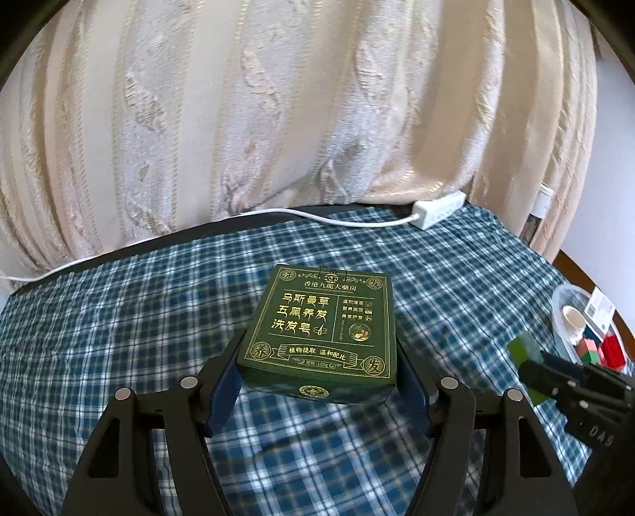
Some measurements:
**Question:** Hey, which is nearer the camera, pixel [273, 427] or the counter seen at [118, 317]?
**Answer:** Pixel [273, 427].

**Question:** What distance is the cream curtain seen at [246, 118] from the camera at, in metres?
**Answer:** Approx. 0.288 metres.

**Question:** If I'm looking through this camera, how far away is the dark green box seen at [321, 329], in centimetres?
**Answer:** Approx. 10.3 centimetres.

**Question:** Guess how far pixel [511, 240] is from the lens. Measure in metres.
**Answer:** Approx. 0.400 metres.

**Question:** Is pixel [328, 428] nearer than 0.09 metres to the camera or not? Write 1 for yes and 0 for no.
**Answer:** 0

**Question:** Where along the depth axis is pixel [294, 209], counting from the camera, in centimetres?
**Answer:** Approx. 41.7 centimetres.

